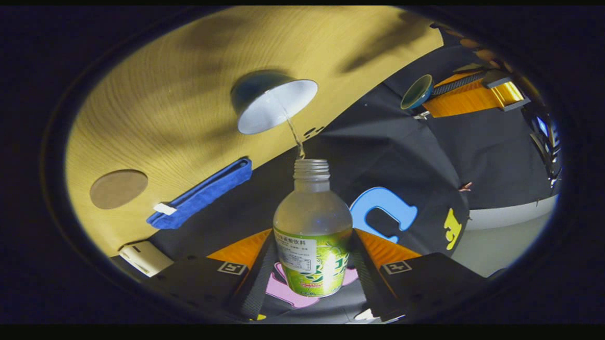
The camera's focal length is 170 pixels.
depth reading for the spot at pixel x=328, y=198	11.2 cm
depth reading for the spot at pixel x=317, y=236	9.9 cm
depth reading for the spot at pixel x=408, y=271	5.6 cm
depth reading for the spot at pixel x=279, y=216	11.3 cm
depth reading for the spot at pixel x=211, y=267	6.3 cm
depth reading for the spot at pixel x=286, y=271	11.7 cm
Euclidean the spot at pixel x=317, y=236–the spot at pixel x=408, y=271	6.2 cm
